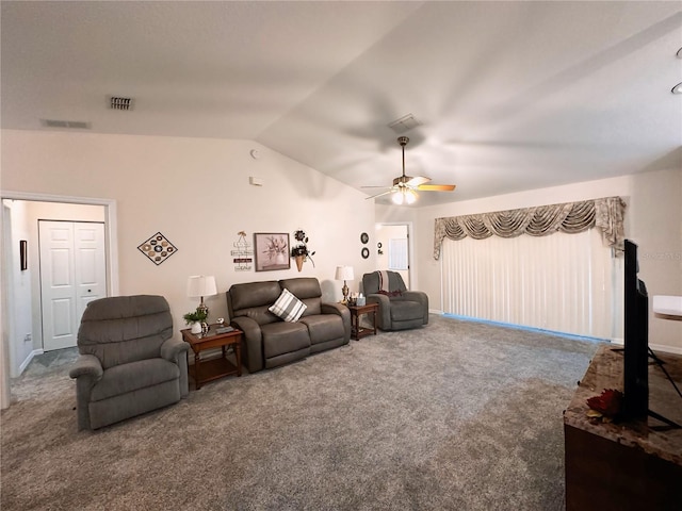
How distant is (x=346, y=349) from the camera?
155 inches

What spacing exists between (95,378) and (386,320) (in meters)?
3.70

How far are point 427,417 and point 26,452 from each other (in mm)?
2980

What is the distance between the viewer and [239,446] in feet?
6.58

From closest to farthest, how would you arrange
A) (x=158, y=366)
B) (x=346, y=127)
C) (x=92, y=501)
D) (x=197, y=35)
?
(x=92, y=501), (x=197, y=35), (x=158, y=366), (x=346, y=127)

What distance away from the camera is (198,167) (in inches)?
147

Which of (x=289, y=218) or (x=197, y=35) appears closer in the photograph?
(x=197, y=35)

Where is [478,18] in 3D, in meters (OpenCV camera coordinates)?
(0.89, -1.53, 1.80)

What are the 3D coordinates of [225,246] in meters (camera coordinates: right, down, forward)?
(-1.64, -0.13, 3.95)

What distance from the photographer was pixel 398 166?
434 cm

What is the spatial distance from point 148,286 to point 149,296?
522 mm

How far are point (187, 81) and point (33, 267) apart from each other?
3794mm

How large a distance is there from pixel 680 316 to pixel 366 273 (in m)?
4.28

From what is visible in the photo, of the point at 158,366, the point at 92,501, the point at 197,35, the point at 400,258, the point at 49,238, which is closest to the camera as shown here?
the point at 92,501

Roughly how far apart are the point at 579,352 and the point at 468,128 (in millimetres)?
3204

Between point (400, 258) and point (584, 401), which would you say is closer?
point (584, 401)

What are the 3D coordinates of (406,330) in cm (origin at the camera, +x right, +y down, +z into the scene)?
(113, 129, 477)

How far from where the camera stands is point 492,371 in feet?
10.3

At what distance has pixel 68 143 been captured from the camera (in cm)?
295

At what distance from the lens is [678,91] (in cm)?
222

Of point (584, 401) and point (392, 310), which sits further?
point (392, 310)

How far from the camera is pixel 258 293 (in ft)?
12.6

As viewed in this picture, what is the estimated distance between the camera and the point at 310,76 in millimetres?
2469
